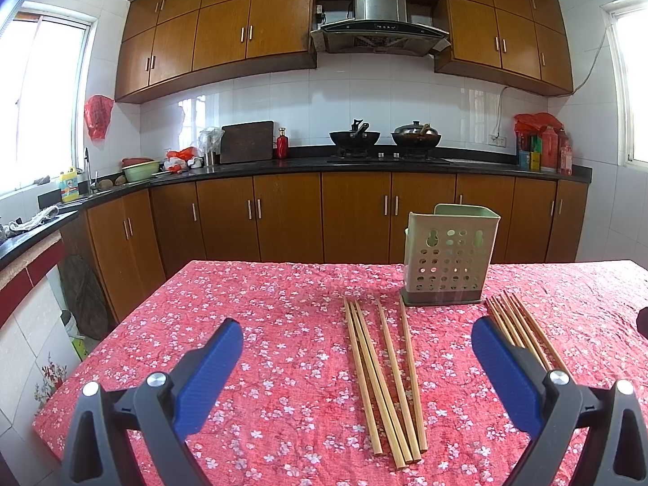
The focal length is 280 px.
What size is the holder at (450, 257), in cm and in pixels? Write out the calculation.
Physical span ≈ 15.7 cm
Edges: (445, 305), (454, 204)
Apparent span = sqrt((454 - 445)^2 + (305 - 204)^2) = 101 px
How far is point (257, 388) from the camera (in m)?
0.246
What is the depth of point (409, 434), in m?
0.196
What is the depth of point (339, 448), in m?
0.187
